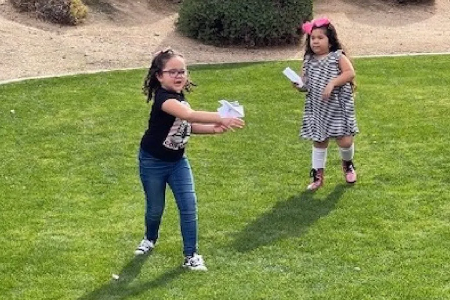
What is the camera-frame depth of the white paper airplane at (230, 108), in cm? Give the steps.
Opposite edges: (217, 109), (244, 113)
Actual size across the view ≈ 15.9 cm
Size in the image = √((244 − 217)² + (113 − 109)²) = 27 px
Focal length ≈ 1480 px
Depth = focal length × actual size ÷ size in the image = 1480 × 15.9 ÷ 27 = 871.6 cm
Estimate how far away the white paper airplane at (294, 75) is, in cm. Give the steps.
Opposite edges: (284, 69), (303, 85)
Actual size across the view ≈ 19.6 cm
Size in the image = √((303 − 284)² + (85 − 69)²) = 25 px
Depth = focal length × actual size ÷ size in the image = 1480 × 19.6 ÷ 25 = 1160.3 cm
